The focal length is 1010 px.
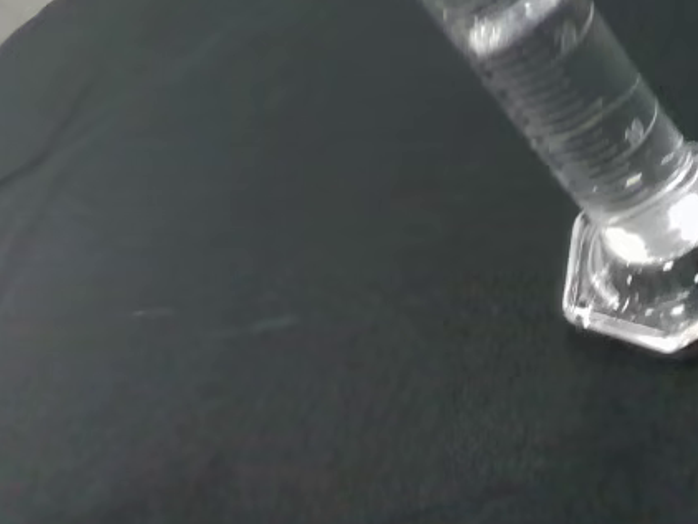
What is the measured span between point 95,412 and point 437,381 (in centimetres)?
16.1

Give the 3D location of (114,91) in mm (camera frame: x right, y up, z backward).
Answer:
(-145, 106, -627)

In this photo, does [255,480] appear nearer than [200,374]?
Yes

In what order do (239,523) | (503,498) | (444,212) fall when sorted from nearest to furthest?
1. (503,498)
2. (239,523)
3. (444,212)

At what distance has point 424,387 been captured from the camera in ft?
0.892

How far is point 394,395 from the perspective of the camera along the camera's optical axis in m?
0.278

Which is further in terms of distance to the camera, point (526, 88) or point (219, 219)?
point (219, 219)

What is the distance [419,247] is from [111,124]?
32.4 cm

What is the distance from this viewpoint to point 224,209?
0.420 m

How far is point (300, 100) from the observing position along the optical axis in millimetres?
443

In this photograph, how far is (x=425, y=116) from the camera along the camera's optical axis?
0.365 meters

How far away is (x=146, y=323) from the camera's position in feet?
1.308

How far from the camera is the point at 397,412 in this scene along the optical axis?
27.2cm

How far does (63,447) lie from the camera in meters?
0.376

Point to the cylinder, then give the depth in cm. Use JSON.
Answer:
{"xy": [553, 80], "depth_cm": 20.2}

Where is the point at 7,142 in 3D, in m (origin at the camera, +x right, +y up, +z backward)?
(-0.238, 0.083, -0.705)

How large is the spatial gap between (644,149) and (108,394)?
0.237 m

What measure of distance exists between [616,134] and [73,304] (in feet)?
1.003
